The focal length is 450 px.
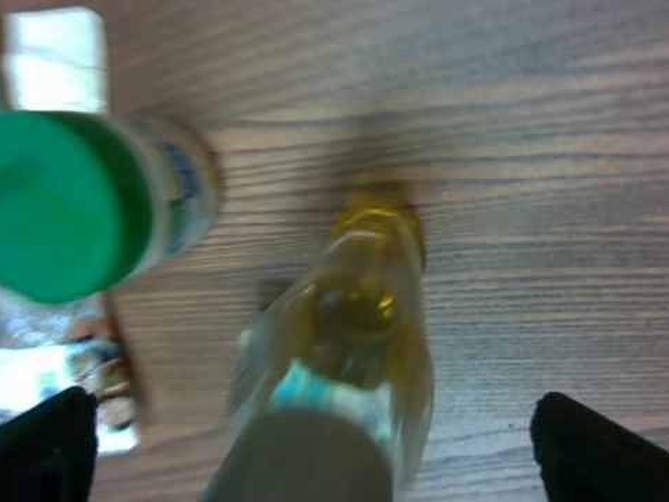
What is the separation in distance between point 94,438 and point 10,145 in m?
0.103

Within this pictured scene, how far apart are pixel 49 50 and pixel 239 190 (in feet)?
0.382

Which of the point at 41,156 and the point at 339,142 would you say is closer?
the point at 41,156

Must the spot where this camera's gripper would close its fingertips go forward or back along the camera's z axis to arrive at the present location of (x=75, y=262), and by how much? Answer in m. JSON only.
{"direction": "forward", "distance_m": 0.054}

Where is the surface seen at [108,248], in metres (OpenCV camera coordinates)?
(-0.074, -0.001, 0.146)

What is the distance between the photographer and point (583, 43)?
182 mm

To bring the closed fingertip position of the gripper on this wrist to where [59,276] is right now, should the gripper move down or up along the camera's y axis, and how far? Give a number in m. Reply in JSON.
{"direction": "up", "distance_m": 0.026}

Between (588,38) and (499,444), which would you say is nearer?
(588,38)

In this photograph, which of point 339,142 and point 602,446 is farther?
point 339,142

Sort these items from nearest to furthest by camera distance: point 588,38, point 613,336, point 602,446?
point 602,446, point 588,38, point 613,336

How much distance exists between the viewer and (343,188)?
0.212 meters

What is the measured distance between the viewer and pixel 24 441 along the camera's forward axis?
2.80 inches

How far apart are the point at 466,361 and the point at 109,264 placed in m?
0.165

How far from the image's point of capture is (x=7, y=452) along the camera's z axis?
6.7 centimetres

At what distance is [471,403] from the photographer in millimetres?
227

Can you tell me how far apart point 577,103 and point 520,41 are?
0.035 m

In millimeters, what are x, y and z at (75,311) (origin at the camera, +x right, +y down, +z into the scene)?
(-133, 31, 229)

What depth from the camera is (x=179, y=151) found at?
0.612ft

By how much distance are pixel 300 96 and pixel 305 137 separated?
0.018 meters

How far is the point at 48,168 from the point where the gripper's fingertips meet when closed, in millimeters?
118

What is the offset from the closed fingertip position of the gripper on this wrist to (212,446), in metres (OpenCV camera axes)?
(-0.069, 0.080, 0.166)

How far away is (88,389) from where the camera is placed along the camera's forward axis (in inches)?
9.12

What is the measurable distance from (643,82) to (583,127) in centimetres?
2.7

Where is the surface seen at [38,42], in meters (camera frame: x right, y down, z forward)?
(-0.146, -0.103, 0.218)

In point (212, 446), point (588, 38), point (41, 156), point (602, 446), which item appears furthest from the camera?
point (212, 446)

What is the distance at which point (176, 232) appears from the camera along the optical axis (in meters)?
0.181

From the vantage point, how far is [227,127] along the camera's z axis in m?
0.214
